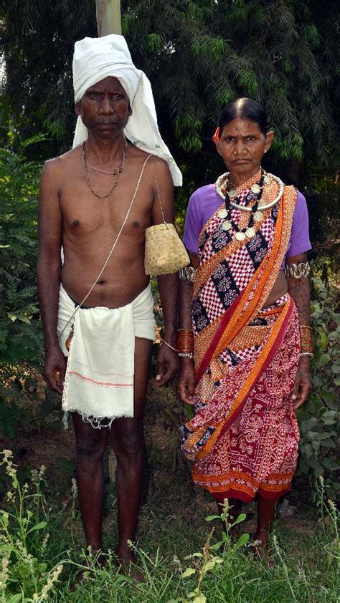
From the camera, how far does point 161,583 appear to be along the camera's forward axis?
300 cm

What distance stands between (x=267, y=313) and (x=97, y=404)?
88 cm

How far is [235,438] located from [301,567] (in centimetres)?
65

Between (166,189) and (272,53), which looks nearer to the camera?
(166,189)

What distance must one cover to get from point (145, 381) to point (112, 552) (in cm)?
76

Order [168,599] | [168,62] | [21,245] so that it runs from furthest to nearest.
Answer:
[168,62], [21,245], [168,599]

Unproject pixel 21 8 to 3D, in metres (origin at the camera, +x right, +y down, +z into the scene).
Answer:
(-1.50, -2.95, 7.25)

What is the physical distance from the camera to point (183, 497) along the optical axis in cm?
426

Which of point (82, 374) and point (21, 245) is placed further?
point (21, 245)

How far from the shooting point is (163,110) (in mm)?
7570

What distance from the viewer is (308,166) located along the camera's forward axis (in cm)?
899

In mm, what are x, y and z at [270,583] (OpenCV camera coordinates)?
(406, 1136, 2896)

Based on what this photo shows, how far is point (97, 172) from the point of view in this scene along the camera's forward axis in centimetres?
316

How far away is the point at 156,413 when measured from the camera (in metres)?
4.55

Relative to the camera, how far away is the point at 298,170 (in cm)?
827

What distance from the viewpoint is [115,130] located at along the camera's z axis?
3.06 metres

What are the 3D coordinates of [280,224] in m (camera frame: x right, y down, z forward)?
(0.50, -0.35, 3.26)

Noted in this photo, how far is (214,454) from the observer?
3.48 meters

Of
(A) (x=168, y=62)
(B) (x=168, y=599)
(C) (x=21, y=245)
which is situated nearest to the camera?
(B) (x=168, y=599)

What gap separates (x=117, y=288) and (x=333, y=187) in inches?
258

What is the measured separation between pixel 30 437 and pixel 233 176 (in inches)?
109

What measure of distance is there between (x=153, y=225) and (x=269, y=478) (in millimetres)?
1343

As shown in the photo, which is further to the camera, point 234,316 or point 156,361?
point 156,361
